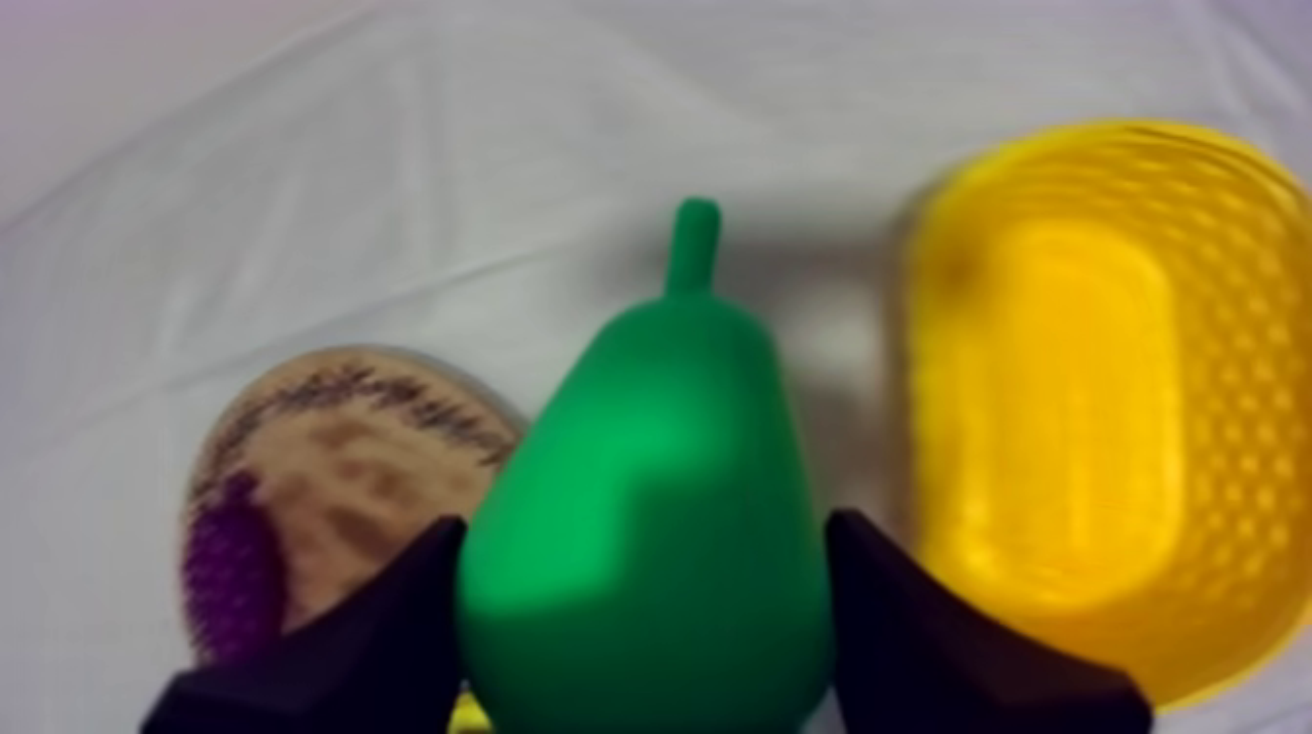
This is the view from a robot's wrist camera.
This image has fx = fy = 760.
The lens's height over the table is 355 millimetres.
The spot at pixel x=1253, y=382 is 47 millimetres above the table.
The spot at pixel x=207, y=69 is 17 millimetres above the table.
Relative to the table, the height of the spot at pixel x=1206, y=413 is 16 millimetres.
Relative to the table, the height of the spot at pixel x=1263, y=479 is 52 millimetres.
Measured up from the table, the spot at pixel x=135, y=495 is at 0 millimetres.
